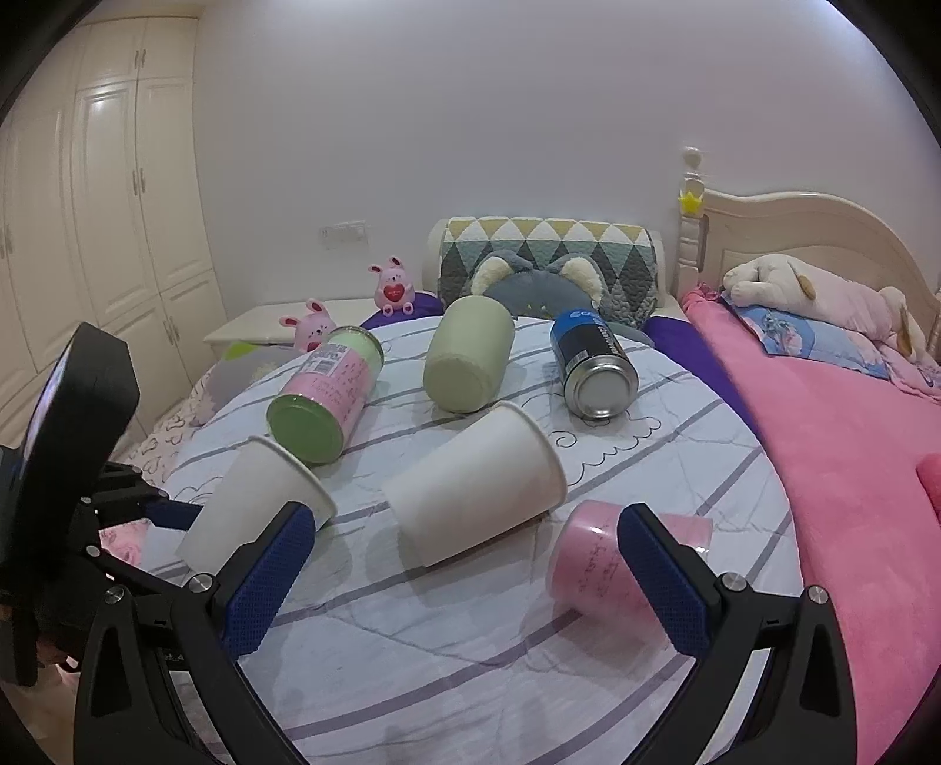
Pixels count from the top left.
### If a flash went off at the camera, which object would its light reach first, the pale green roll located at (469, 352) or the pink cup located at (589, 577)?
the pink cup

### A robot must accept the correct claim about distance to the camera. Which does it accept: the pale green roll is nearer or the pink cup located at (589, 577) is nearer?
the pink cup is nearer

